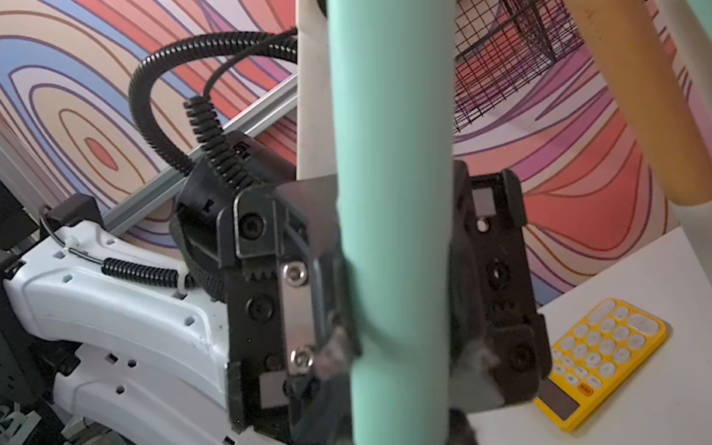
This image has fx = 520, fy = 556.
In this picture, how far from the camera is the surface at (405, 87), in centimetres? About 6.3 centimetres from the camera.
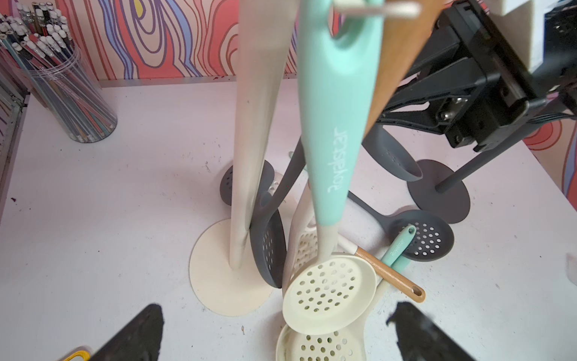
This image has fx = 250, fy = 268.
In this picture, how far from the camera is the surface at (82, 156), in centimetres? About 42.3 centimetres from the camera.
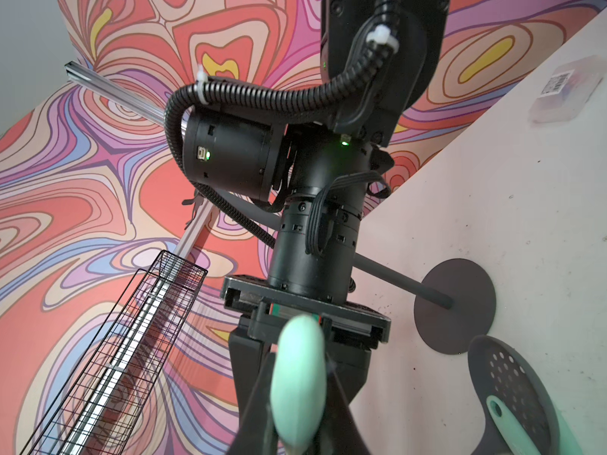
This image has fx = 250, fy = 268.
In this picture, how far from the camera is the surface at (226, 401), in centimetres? About 54.7 centimetres from the camera.
